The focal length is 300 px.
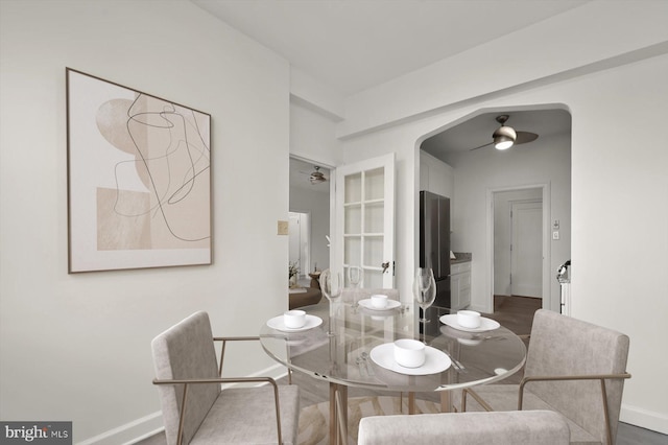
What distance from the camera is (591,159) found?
219cm

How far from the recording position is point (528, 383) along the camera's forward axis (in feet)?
5.06

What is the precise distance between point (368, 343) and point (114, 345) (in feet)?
4.92

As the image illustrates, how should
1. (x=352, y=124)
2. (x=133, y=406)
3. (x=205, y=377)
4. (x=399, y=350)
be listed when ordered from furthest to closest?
(x=352, y=124), (x=133, y=406), (x=205, y=377), (x=399, y=350)

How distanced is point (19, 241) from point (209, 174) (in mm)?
1045

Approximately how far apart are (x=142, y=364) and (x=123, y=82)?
1.72 metres

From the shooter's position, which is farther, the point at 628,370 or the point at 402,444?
the point at 628,370

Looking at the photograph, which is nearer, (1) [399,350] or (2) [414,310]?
(1) [399,350]

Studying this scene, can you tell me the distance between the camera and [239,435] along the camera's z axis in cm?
115

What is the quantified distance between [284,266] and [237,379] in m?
1.68

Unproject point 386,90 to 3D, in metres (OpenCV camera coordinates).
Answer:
(0.57, -1.43, 3.21)

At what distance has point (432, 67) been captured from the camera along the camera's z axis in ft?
9.42

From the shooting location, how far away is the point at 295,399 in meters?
1.38

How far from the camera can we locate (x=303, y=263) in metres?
9.30

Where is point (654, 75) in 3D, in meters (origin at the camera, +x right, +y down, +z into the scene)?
(2.13, -0.97, 1.98)

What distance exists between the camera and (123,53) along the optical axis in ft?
5.87

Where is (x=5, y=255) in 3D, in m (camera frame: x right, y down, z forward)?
(-1.56, 0.16, 1.41)

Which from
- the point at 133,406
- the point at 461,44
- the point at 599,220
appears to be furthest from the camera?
the point at 461,44

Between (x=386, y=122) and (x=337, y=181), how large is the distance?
2.91 ft

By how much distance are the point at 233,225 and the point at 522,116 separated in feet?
12.2

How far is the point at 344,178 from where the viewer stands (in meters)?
3.56

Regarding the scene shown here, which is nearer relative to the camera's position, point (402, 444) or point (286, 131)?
point (402, 444)

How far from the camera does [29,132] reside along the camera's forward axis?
4.84 ft
